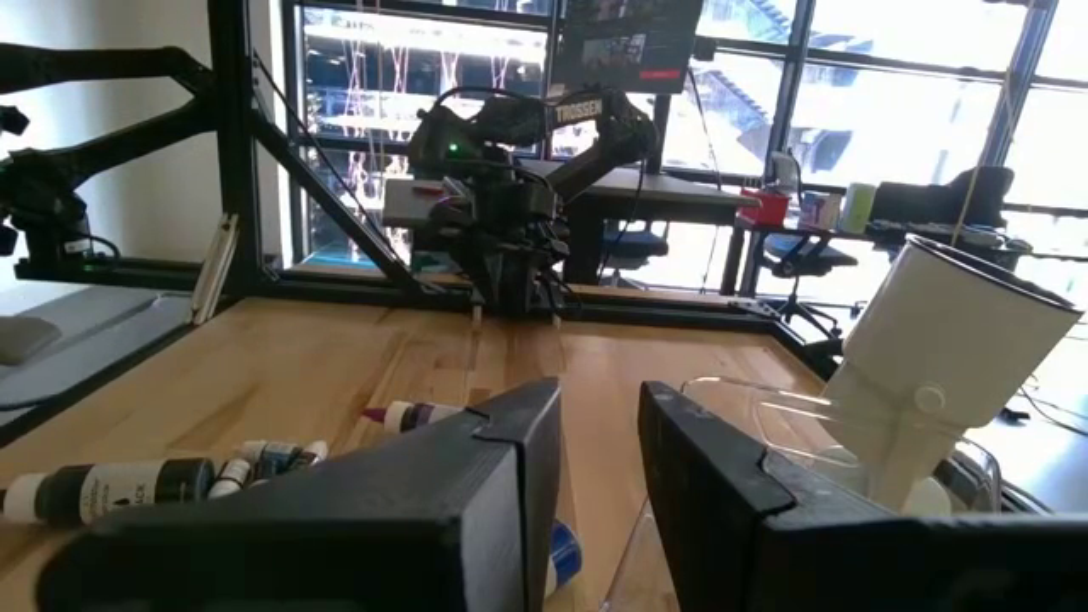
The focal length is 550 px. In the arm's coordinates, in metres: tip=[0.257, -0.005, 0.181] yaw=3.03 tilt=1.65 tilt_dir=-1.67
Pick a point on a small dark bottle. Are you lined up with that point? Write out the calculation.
Small dark bottle: pixel (62, 498)
Spot straight below the gripper: below the picture
Gap right in the picture ~ -0.281 m
Gap up in the picture ~ 0.170 m
Picture right, in the arm's axes = (cos(yaw), sin(yaw)) = (cos(3.03), sin(3.03)) = (-0.994, 0.111)
Picture up, in the arm's axes = (-sin(yaw), cos(yaw)) = (-0.111, -0.994)
Move = gap right * picture right + gap up * picture up = -0.281 * (-0.994, 0.111) + 0.170 * (-0.111, -0.994) = (0.260, -0.200) m
Target = tip + move = (0.257, -0.005) + (0.260, -0.200) = (0.517, -0.205) m
Distance to move = sqrt(0.260**2 + (-0.200)**2) = 0.328 m
Lined up (within 0.02 m)? 0.328 >= 0.02, so no
